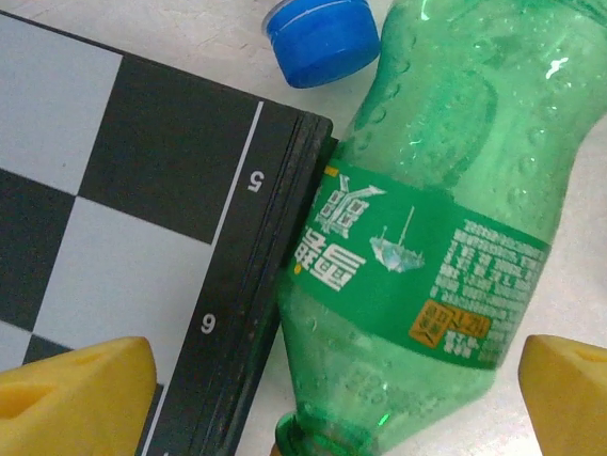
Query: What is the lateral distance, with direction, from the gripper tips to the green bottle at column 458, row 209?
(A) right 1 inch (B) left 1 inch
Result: (A)
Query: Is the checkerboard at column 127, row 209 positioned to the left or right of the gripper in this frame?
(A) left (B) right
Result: (A)
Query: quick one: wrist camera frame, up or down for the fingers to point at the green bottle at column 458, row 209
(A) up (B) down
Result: (A)
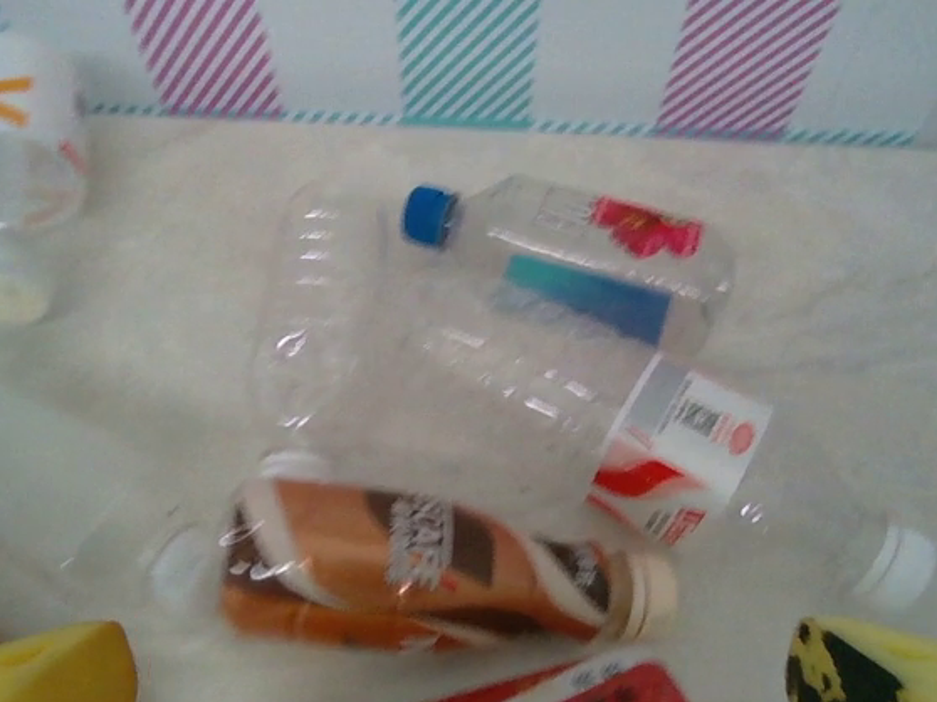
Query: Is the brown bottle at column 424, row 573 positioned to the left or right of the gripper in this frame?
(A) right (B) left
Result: (B)
